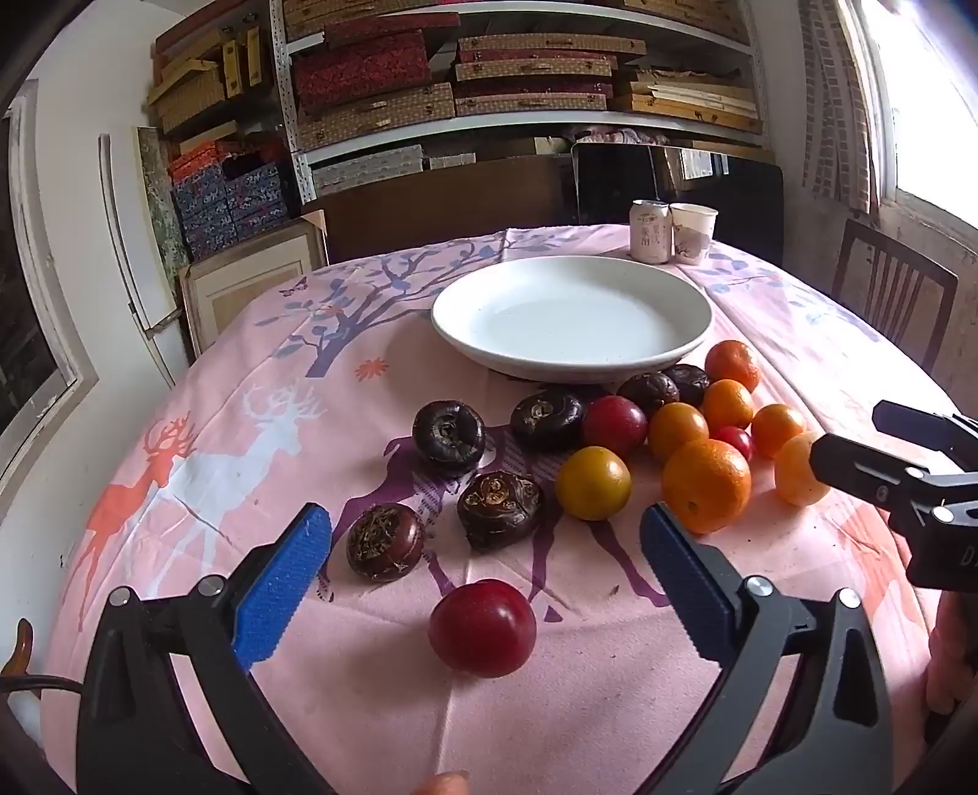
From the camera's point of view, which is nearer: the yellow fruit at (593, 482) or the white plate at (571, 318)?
The yellow fruit

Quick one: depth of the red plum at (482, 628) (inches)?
Roughly 4.3in

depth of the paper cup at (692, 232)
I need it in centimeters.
Roughly 43.7cm

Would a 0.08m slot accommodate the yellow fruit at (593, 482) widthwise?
Yes

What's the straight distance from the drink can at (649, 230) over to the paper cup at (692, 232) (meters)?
Roughly 0.065m

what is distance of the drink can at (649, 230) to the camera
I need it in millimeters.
Roughly 457mm

